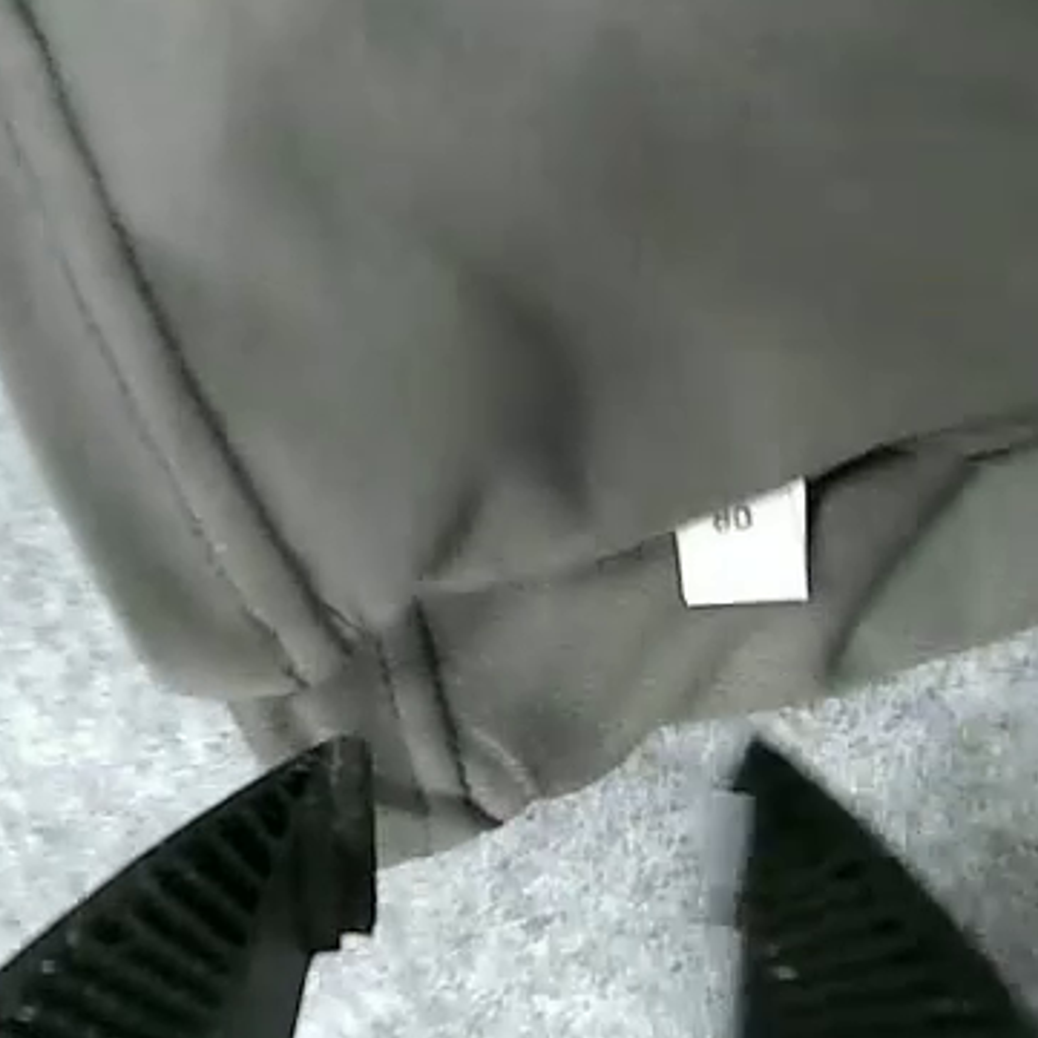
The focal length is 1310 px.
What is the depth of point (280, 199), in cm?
16.2
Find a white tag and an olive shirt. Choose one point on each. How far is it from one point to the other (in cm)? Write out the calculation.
White tag: at (740, 547), depth ≈ 16.9 cm
Olive shirt: at (544, 237), depth ≈ 16.1 cm
Gap across the image ≈ 4.6 cm
Depth gap = 16.9 - 16.1 = 0.8 cm
Straight-line distance = √(gap across the image² + depth gap²) = √(4.6² + 0.8²) = 4.7 cm
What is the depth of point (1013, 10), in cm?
14.9
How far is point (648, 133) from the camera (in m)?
0.156
